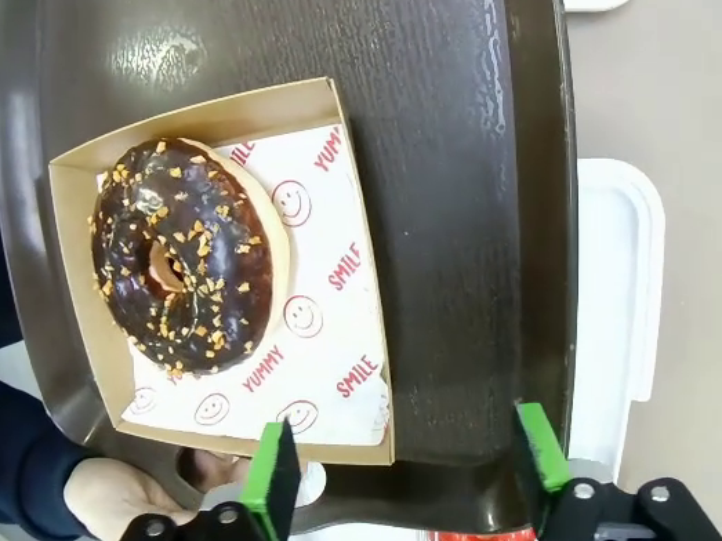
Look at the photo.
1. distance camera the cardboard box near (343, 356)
Roughly 18.1 cm from the viewpoint.
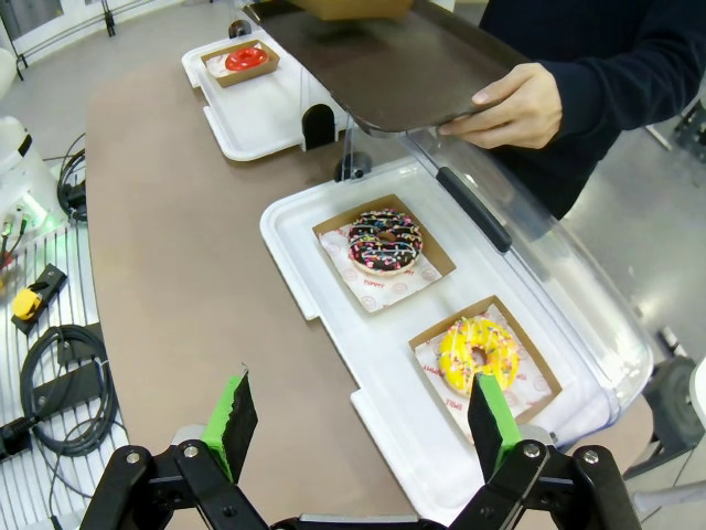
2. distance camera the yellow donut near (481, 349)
Roughly 42.9 cm from the viewpoint.
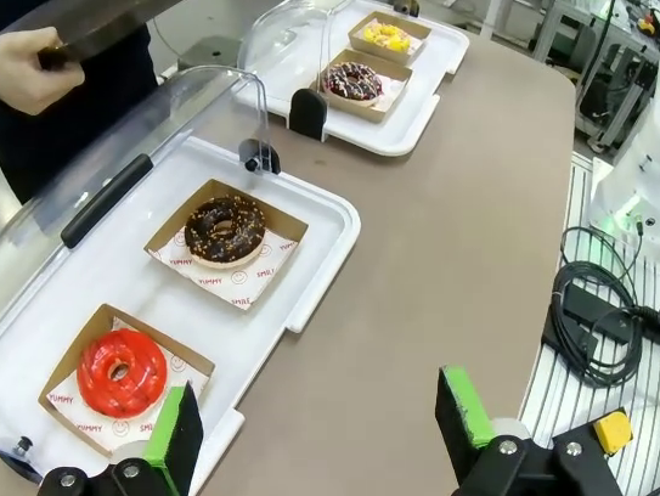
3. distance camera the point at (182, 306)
Roughly 45.7 cm from the viewpoint.
